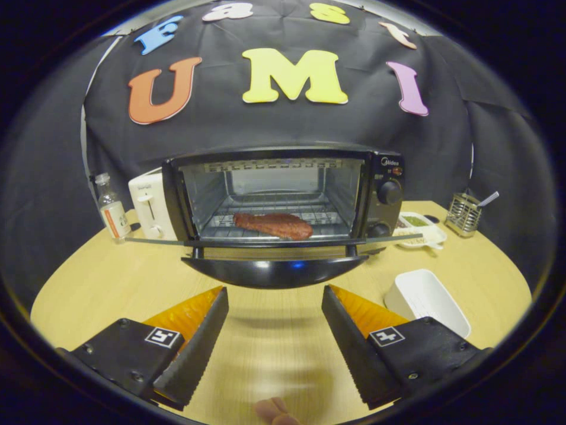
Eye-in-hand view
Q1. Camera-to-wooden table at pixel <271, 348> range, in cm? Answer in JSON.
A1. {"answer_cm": 15.8}

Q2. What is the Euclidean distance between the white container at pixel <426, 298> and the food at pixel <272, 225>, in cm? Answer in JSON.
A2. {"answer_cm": 27.7}

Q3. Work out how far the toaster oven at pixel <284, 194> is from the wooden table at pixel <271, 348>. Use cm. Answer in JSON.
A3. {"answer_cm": 40.1}

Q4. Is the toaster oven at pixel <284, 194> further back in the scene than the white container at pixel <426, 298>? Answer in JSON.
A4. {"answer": true}

